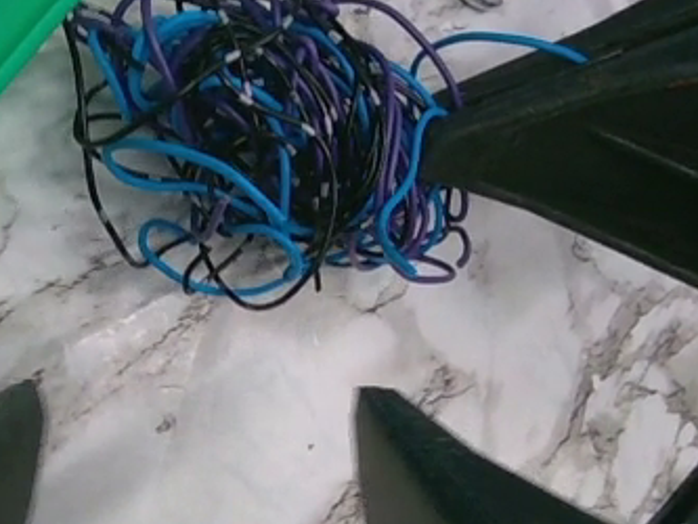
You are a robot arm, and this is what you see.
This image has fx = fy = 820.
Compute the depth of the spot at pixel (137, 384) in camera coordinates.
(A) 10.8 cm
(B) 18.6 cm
B
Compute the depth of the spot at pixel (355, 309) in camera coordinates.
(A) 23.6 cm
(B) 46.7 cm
A
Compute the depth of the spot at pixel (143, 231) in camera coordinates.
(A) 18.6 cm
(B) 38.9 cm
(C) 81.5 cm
A
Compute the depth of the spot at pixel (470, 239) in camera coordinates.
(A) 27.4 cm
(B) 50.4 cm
A
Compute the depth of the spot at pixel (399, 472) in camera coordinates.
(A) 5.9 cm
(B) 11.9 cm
B
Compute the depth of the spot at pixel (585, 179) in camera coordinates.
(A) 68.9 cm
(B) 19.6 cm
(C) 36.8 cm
B
